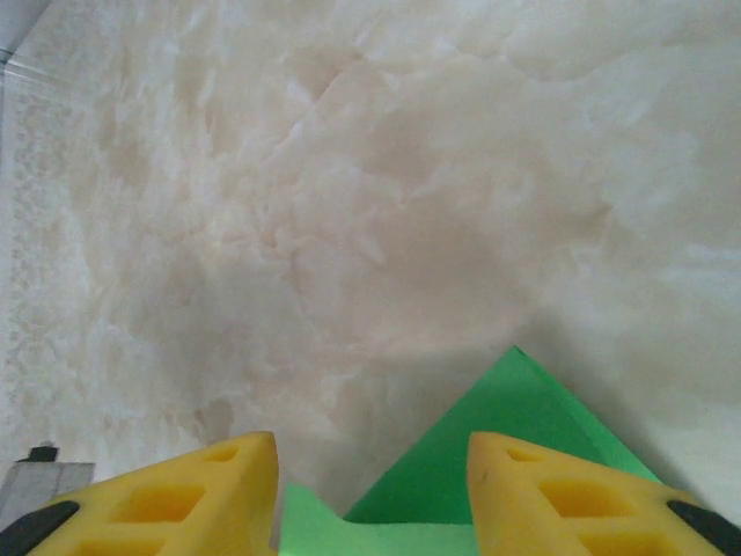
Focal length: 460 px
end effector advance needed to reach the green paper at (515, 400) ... 0.046 m
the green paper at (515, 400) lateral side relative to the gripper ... Right
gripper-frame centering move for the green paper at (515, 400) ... 0.046 m to the right; 0.025 m down
